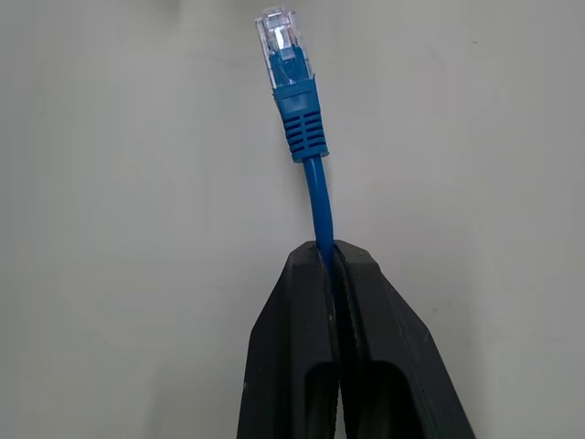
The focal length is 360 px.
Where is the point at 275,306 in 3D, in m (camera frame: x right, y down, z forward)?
(-0.002, 0.018, 0.074)

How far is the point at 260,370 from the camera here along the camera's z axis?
0.062 m

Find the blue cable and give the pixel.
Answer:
(316, 194)

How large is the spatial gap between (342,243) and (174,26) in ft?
0.354

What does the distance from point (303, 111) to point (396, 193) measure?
3.9 cm

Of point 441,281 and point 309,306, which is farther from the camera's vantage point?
point 441,281

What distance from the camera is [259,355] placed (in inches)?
2.54

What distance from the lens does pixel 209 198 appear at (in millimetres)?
119

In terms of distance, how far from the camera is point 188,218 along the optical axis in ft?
0.387

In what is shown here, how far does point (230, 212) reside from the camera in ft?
0.384

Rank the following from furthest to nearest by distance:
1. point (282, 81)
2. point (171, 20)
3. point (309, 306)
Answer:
point (171, 20) → point (282, 81) → point (309, 306)

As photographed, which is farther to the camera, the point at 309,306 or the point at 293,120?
the point at 293,120

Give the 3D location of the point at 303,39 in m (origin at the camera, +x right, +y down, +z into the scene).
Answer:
(0.006, -0.062, 0.124)

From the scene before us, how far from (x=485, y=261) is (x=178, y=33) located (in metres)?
0.134

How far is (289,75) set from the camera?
98mm

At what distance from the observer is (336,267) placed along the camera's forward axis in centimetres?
8.2

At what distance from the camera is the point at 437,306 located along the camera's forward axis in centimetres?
10.5
